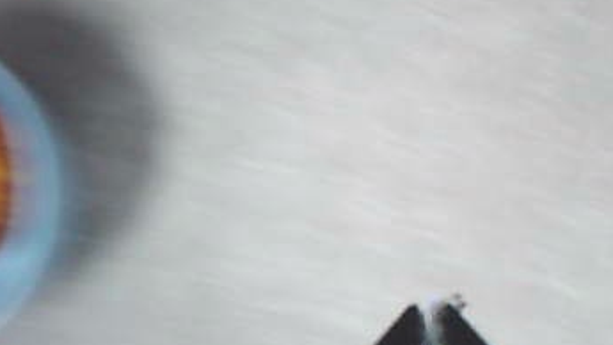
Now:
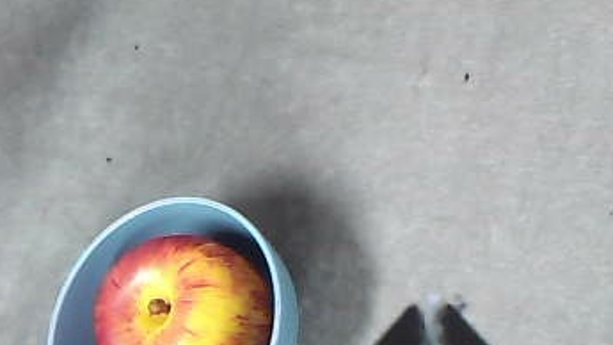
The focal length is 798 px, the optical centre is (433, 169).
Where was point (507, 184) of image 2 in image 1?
[320, 5]
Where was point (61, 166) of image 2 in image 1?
out of view
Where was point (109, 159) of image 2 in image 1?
out of view
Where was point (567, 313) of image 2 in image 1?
[392, 159]
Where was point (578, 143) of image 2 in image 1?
out of view
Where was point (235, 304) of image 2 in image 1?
out of view
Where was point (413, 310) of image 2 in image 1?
on the gripper
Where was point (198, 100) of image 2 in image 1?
out of view
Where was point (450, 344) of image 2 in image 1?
on the gripper
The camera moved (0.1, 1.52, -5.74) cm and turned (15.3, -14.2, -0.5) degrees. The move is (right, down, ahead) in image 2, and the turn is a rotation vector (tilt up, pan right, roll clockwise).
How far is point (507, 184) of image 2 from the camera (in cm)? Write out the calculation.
Match in image 1: (320, 5)
Lens distortion: small
Corrected for the turn = (320, 5) rotated by (-15.3, 14.2, 0.5) degrees = (521, 222)
Disparity in y = 222 - 184 = 38 px
Pixels from centre = 222 - 169 = 53 px
Depth = (focal length × move down - pixels from centre × move ahead) / disparity = (798 × 1.52 - 53 × (-5.74)) / 38 = (1212.96 - (-304.22)) / 38 = 1517.18 / 38 = 39.9 cm
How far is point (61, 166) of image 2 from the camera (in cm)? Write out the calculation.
Match in image 1: out of view, so can't triangulate
Depth ≈ 49.0 cm
